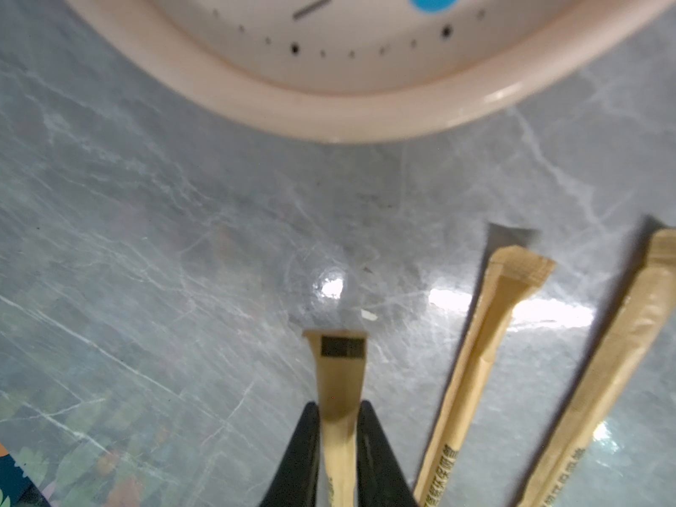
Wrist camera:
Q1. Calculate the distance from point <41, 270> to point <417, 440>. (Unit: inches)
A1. 7.3 in.

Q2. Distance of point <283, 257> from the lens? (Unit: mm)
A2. 102 mm.

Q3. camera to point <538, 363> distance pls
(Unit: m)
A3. 0.097 m.

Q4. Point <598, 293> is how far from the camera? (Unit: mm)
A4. 83 mm.

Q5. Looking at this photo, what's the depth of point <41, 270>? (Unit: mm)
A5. 131 mm.

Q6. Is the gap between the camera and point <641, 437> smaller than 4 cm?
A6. No.

